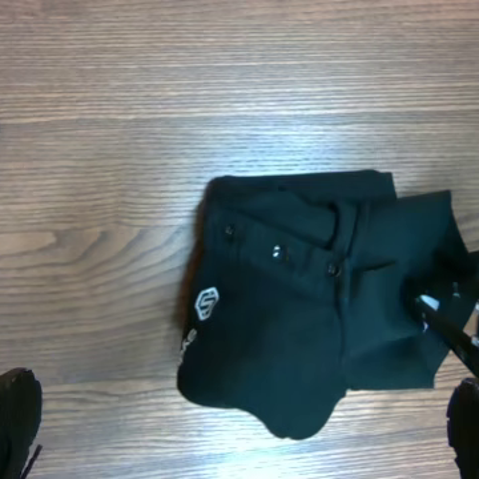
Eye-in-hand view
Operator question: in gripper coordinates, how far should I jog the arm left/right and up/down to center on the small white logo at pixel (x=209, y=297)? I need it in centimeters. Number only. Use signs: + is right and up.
[-2.7, -10.1]
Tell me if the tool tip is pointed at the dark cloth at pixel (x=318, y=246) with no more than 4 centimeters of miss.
No
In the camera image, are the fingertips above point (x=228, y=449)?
Yes
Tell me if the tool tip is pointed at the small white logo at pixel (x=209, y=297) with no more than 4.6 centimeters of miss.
No
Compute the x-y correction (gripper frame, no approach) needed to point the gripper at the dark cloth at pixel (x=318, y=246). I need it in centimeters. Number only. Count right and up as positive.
[4.8, -5.9]
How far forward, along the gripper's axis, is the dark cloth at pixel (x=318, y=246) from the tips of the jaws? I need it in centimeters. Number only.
18.8
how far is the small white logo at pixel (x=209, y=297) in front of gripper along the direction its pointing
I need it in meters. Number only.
0.190
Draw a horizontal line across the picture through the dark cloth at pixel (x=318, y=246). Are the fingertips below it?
Yes
